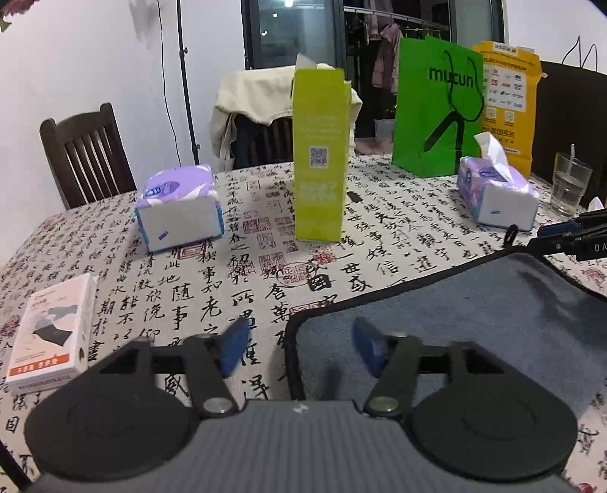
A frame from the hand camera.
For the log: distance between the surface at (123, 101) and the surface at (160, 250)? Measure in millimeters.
roughly 1082 millimeters
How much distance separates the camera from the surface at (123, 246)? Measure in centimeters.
roughly 33.5 centimeters
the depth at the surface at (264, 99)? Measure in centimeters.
roughly 109.8 centimeters
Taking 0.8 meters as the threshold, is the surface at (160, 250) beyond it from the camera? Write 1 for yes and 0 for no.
0
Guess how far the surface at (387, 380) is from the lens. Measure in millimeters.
roughly 69 millimeters
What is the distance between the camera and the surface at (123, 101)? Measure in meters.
roughly 0.927 meters
